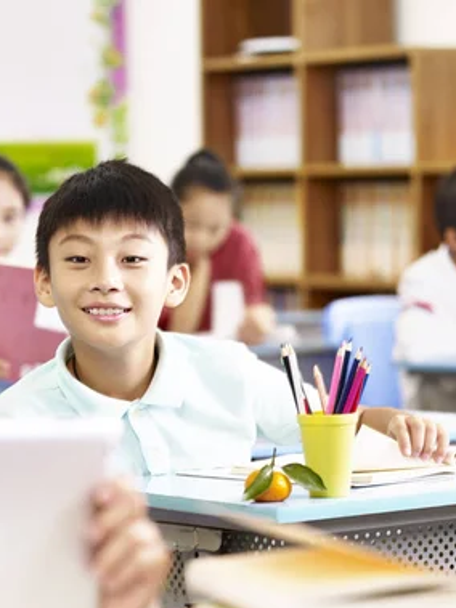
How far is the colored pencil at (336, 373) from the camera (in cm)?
233.0
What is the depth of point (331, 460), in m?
2.324
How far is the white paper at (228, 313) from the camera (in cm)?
559.8
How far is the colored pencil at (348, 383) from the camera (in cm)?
231.2
